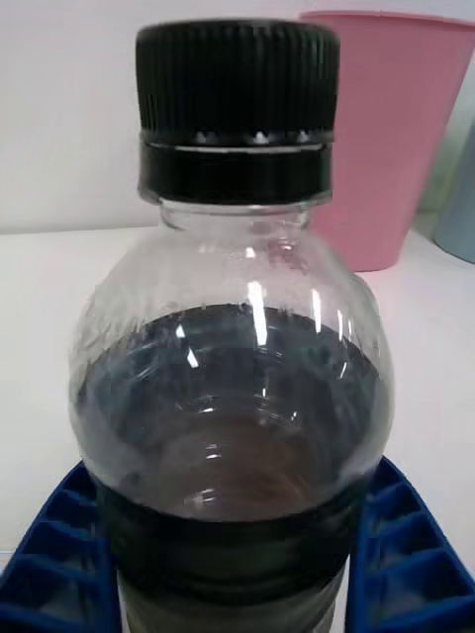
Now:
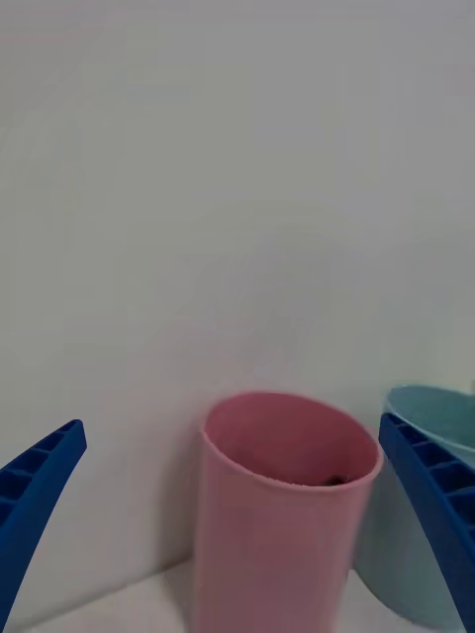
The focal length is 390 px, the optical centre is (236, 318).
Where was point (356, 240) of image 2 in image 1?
out of view
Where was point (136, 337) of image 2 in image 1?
out of view
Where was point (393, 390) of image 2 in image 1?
out of view
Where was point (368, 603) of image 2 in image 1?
[441, 254]
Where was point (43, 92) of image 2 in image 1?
out of view
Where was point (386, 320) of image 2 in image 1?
out of view
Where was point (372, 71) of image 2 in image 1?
out of view
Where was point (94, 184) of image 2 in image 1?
out of view
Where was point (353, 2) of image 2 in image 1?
out of view
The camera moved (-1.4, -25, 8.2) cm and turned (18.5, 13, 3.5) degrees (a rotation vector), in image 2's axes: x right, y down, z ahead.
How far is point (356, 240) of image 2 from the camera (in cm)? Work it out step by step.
Same point in image 1: out of view, so can't triangulate
Depth by eye ≈ 45.7 cm
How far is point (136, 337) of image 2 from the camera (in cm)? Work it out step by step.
Same point in image 1: out of view, so can't triangulate
Depth by eye ≈ 34.9 cm
